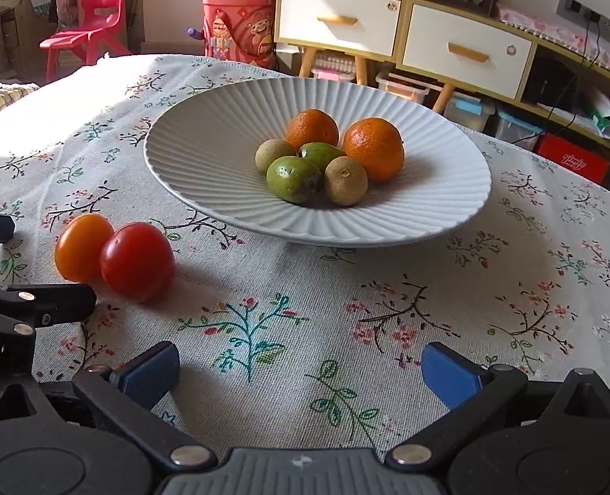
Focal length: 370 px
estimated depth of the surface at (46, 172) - 24.1 cm
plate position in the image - (213, 158)
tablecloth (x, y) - (404, 299)
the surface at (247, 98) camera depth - 27.8 cm
